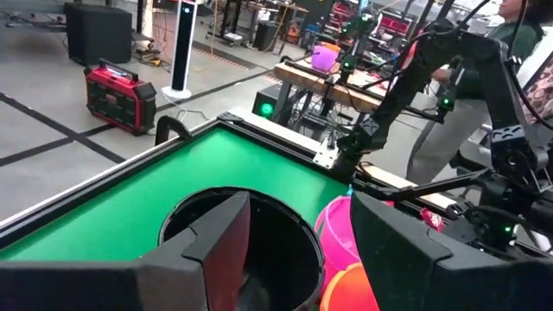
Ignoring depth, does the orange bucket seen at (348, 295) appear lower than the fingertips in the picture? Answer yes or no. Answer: Yes.
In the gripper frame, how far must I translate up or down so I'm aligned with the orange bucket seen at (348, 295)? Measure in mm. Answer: Down 193 millimeters.
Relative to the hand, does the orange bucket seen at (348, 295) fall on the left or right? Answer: Right.
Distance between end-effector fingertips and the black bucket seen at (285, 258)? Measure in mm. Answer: Around 281 millimeters.
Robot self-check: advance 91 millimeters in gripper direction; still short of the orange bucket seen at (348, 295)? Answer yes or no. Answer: Yes.
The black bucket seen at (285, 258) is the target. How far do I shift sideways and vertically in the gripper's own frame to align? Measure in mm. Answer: Left 1 millimeter; down 194 millimeters.
